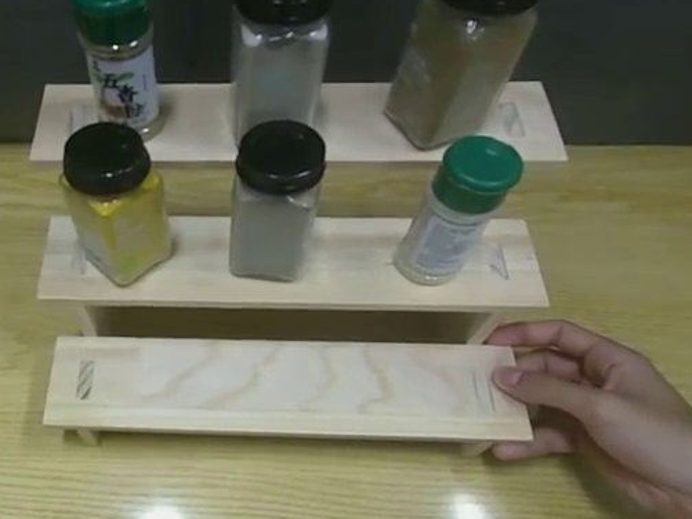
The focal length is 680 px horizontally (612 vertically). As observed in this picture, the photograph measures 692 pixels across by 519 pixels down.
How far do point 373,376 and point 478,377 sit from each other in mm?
63

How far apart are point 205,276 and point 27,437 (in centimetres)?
18.6

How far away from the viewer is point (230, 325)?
50.2 centimetres

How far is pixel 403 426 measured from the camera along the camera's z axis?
16.75 inches

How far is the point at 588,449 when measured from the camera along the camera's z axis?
17.67 inches

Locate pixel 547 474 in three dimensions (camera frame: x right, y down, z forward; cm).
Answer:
(12.3, 15.2, 47.0)

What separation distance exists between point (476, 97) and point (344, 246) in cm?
11.7

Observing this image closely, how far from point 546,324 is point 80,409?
29.6cm

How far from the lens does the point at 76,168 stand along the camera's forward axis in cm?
30.6

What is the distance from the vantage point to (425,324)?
1.688ft

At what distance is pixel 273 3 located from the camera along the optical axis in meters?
0.31

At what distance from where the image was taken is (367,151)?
38.8 centimetres

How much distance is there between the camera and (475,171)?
0.34m

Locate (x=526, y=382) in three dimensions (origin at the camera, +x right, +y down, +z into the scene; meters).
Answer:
(0.102, 0.081, 0.436)

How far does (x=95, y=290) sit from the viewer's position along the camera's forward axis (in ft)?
1.23

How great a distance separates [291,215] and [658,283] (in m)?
0.35

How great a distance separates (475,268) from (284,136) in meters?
0.16

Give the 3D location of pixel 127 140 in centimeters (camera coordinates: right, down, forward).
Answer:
(-10.2, -6.3, 30.9)
